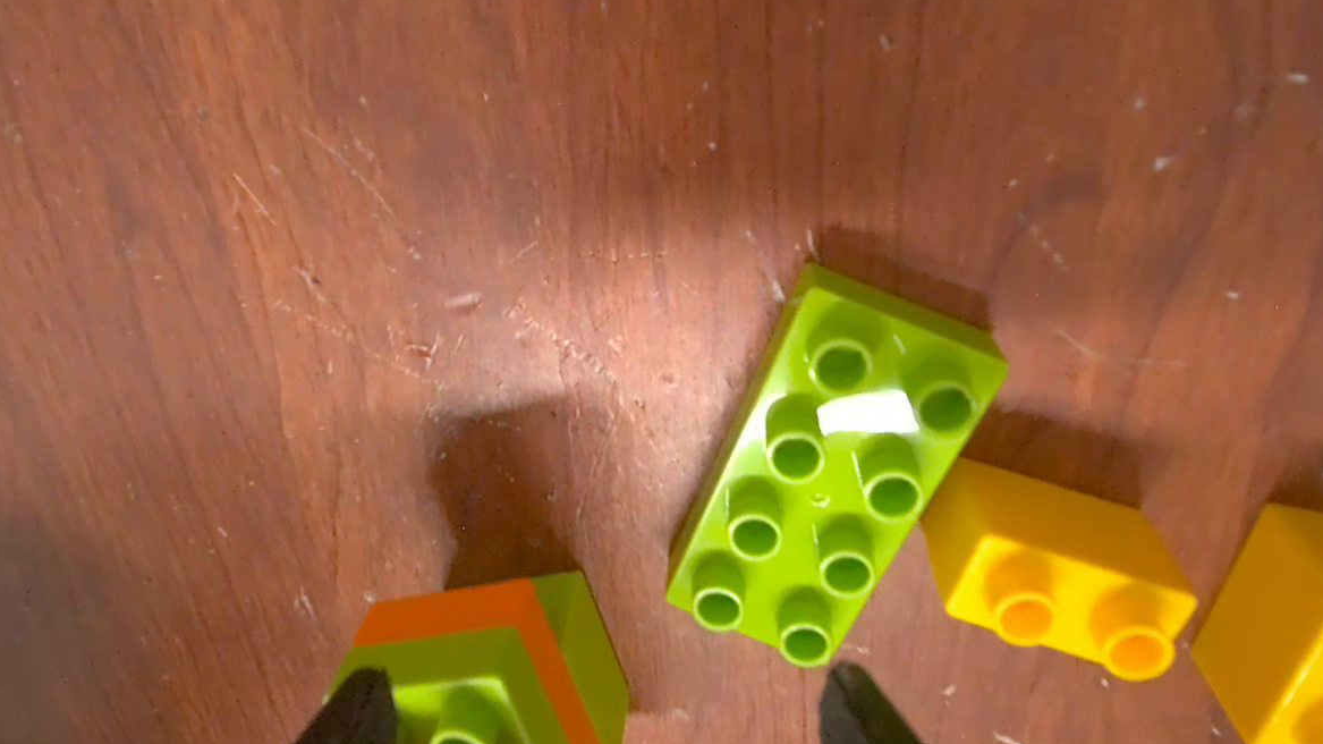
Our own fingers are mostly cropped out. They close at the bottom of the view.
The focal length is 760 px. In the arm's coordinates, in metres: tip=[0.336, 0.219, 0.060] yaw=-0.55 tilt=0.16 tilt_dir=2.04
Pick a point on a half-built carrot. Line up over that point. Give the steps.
Half-built carrot: at (490, 650)
Spot straight below the gripper: (661, 476)
Gap right in the picture ≈ -0.023 m
Gap up in the picture ≈ -0.012 m
Picture right, in the arm's axes = (cos(yaw), sin(yaw)) = (cos(-0.55), sin(-0.55)) = (0.853, -0.523)
Picture up, in the arm's axes = (-sin(yaw), cos(yaw)) = (0.523, 0.853)
Move = gap right × picture right + gap up × picture up = -0.023 × (0.853, -0.523) + (-0.012) × (0.523, 0.853) = (-0.026, 0.002) m
Goal = tip + move = (0.336, 0.219) + (-0.026, 0.002) = (0.310, 0.221) m
Length of the move = √((-0.026)² + 0.002²) = 0.026 m
Already lined up (within 0.02 m)? 0.026 ≥ 0.02, so no
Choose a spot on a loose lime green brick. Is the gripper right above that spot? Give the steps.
Loose lime green brick: at (838, 462)
Spot straight below the gripper: (661, 476)
Gap right in the picture ≈ 0.028 m
Gap up in the picture ≈ 0.014 m
Picture right, in the arm's axes = (cos(yaw), sin(yaw)) = (cos(-0.55), sin(-0.55)) = (0.853, -0.523)
Picture up, in the arm's axes = (-sin(yaw), cos(yaw)) = (0.523, 0.853)
Move = gap right × picture right + gap up × picture up = 0.028 × (0.853, -0.523) + 0.014 × (0.523, 0.853) = (0.031, -0.003) m
Goal = tip + move = (0.336, 0.219) + (0.031, -0.003) = (0.367, 0.216) m
Length of the move = √(0.031² + (-0.003)²) = 0.031 m
Lined up (within 0.02 m)? 0.031 ≥ 0.02, so no
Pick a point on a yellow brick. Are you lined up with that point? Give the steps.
Yellow brick: at (1061, 568)
Spot straight below the gripper: (661, 476)
Gap right in the picture ≈ 0.061 m
Gap up in the picture ≈ 0.004 m
Picture right, in the arm's axes = (cos(yaw), sin(yaw)) = (cos(-0.55), sin(-0.55)) = (0.853, -0.523)
Picture up, in the arm's axes = (-sin(yaw), cos(yaw)) = (0.523, 0.853)
Move = gap right × picture right + gap up × picture up = 0.061 × (0.853, -0.523) + 0.004 × (0.523, 0.853) = (0.054, -0.028) m
Goal = tip + move = (0.336, 0.219) + (0.054, -0.028) = (0.390, 0.191) m
Length of the move = √(0.054² + (-0.028)²) = 0.061 m
Lined up (within 0.02 m)? 0.061 ≥ 0.02, so no
